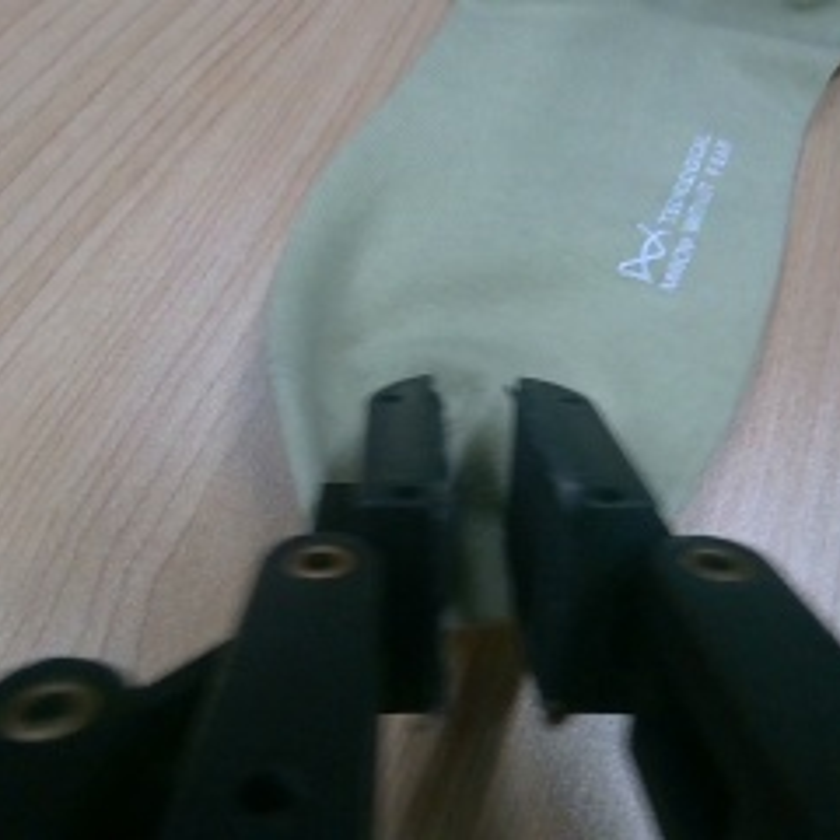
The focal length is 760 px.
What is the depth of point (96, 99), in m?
0.154
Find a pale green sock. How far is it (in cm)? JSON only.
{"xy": [540, 236], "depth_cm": 12.3}
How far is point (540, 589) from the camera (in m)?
0.079
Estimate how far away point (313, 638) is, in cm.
6.2
